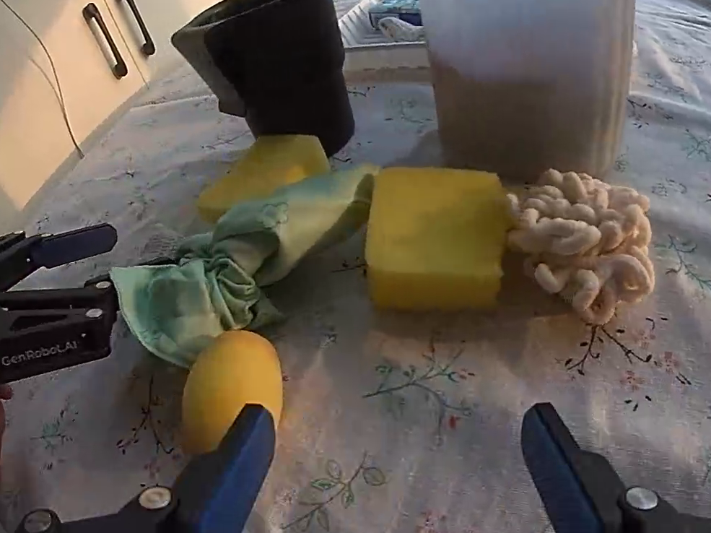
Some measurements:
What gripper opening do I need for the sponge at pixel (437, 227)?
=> 0.058 m wide.
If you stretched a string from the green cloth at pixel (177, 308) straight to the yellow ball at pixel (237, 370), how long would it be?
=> About 0.042 m apart.
